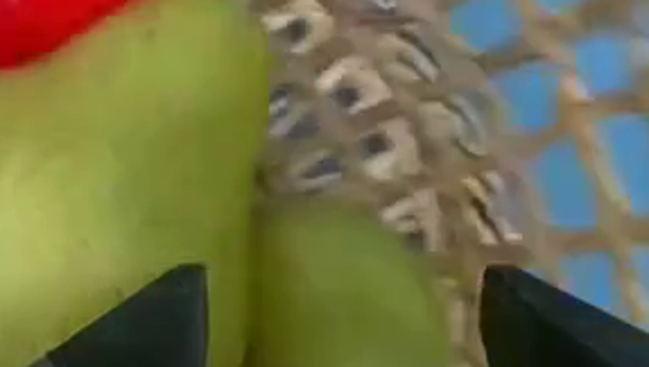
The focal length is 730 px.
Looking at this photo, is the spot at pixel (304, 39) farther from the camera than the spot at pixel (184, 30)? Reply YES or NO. YES.
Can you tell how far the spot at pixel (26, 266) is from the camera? 99 mm.
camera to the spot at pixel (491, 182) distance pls 198 mm.
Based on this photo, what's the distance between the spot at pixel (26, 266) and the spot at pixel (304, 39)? 126 mm.
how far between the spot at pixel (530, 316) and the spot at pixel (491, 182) 111 mm.
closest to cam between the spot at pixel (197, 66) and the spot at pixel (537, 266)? The spot at pixel (197, 66).
